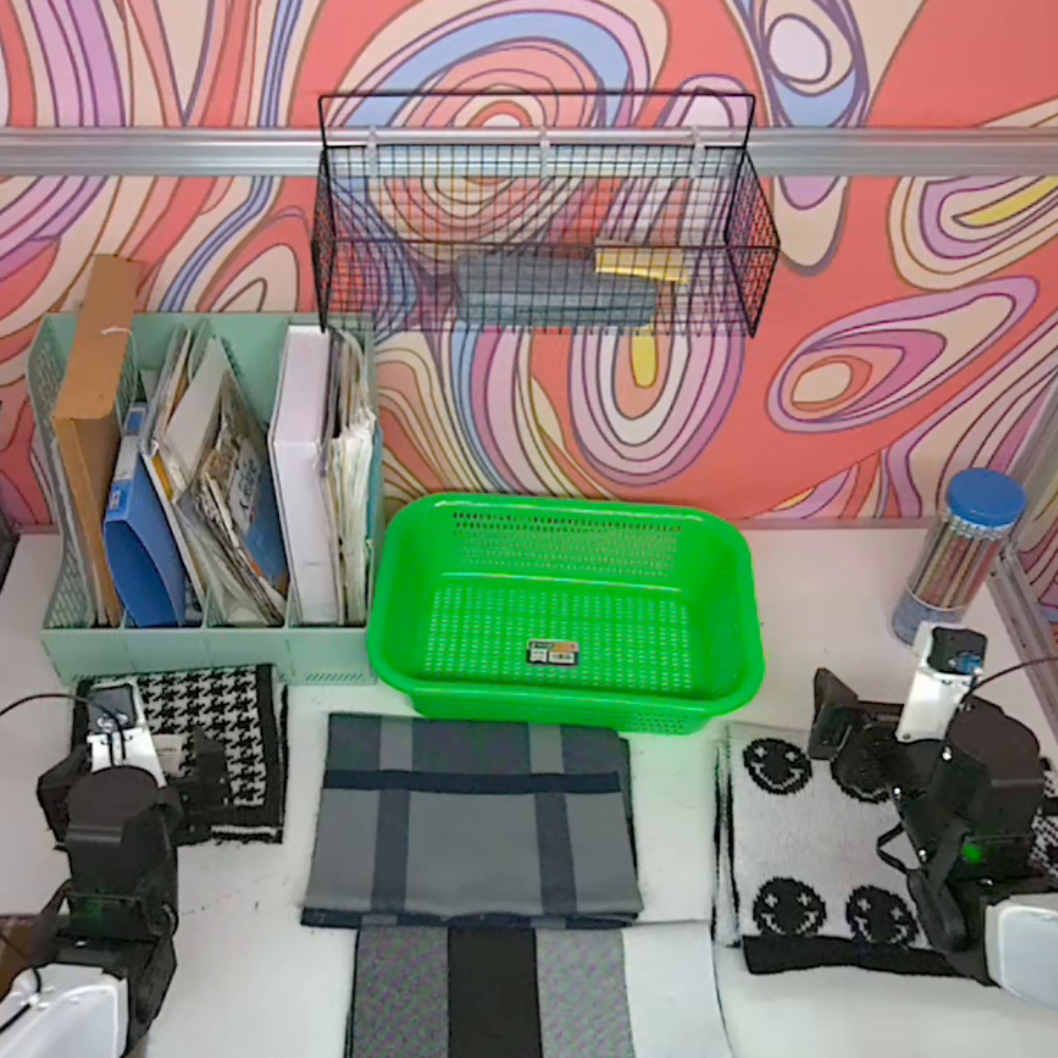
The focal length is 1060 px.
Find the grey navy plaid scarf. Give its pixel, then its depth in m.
(455, 821), 0.966 m
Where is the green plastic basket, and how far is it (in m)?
(504, 615), 1.143 m
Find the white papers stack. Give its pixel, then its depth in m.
(321, 421), 0.953 m
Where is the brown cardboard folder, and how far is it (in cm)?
(95, 405), 86.0 cm
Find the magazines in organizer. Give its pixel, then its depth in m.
(216, 464), 0.982 m
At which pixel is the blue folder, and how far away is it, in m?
(146, 579), 0.984 m
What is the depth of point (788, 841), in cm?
92.3
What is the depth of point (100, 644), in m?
1.038
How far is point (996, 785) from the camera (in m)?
0.667
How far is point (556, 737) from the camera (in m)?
1.012
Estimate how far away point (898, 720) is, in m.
0.794
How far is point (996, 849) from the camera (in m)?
0.700
